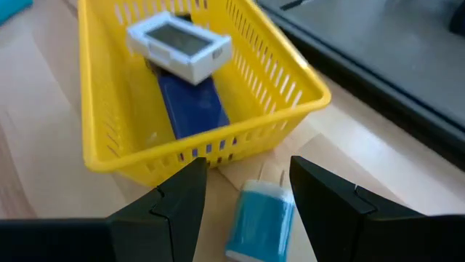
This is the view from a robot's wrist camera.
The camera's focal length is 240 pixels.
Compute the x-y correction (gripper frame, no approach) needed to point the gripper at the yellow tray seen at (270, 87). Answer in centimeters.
1.6 to the right, then 2.6 up
